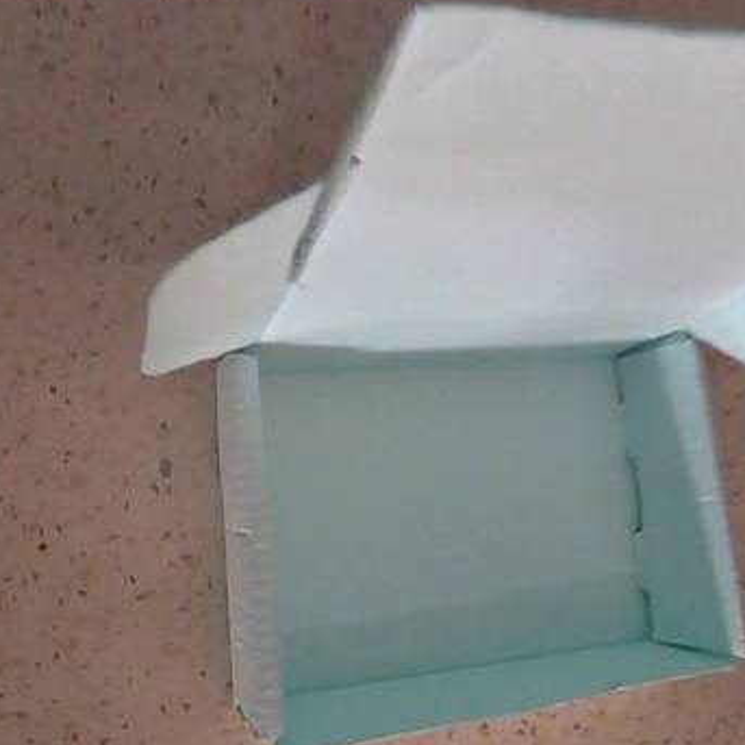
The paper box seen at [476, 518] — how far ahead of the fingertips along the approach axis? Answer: 14.8 cm.
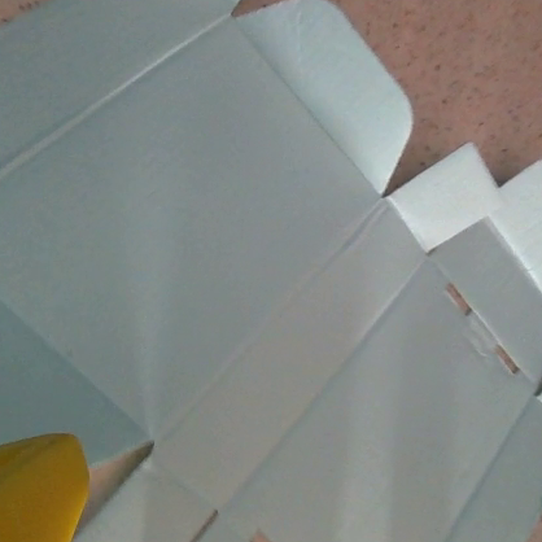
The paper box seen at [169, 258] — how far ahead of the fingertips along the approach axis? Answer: 10.8 cm.
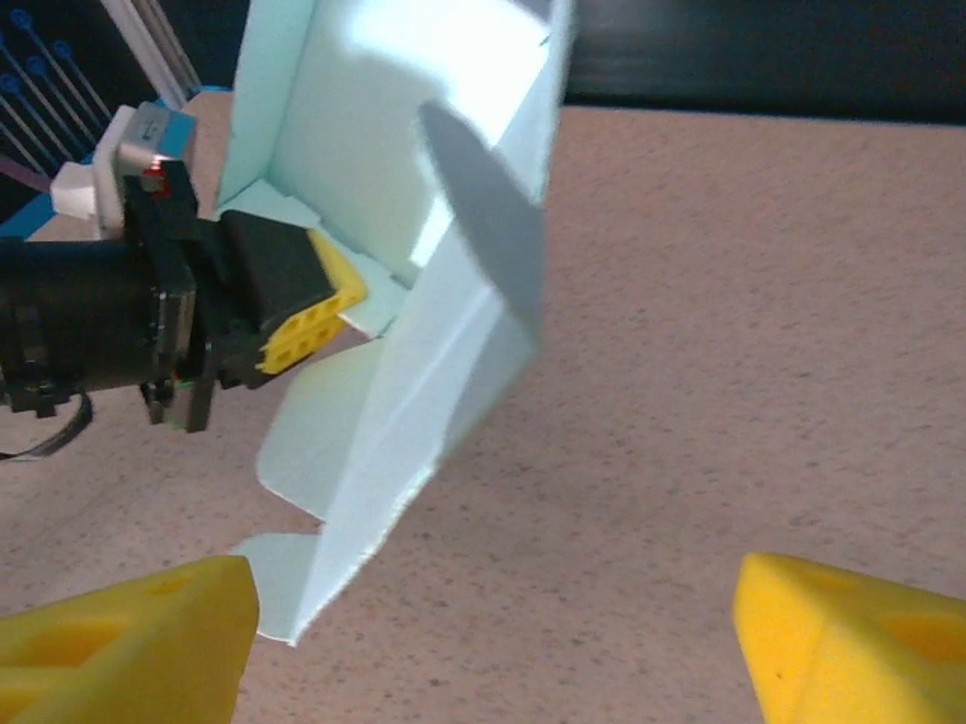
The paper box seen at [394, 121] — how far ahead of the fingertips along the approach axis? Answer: 19.9 cm.
